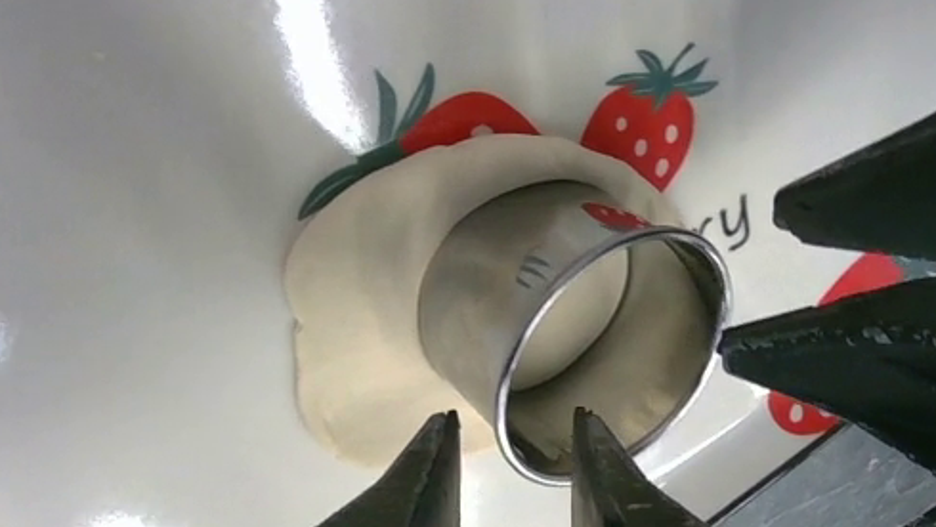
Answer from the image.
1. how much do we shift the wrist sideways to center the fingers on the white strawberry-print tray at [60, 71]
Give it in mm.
left by 69 millimetres
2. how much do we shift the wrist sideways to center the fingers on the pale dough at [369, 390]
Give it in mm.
left by 33 millimetres
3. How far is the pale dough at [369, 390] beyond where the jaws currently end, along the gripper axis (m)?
0.027 metres
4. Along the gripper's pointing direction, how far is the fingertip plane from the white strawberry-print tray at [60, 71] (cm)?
2.9 centimetres
